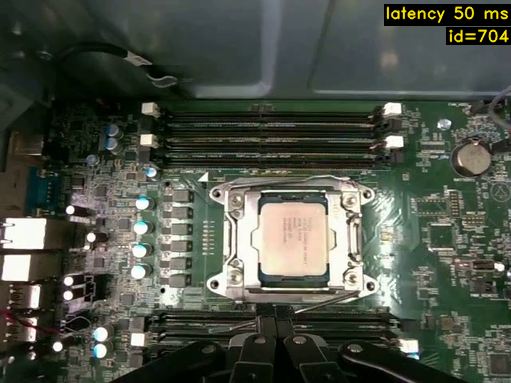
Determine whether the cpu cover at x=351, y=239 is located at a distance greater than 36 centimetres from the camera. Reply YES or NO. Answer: NO
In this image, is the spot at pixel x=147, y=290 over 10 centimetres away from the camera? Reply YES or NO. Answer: YES
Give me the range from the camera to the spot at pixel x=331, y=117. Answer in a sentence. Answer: The depth is 20.1 centimetres.
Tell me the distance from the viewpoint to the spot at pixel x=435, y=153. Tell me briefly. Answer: Depth: 20.1 centimetres.
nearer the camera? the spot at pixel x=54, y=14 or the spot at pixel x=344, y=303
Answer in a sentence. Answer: The spot at pixel x=54, y=14 is the nearer one.
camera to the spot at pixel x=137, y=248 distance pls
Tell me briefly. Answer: Approximately 18.8 centimetres.
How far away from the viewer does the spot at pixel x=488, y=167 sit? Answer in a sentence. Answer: The spot at pixel x=488, y=167 sits about 19.6 centimetres away.
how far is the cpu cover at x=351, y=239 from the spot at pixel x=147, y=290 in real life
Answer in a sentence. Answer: They're about 12.8 centimetres apart.
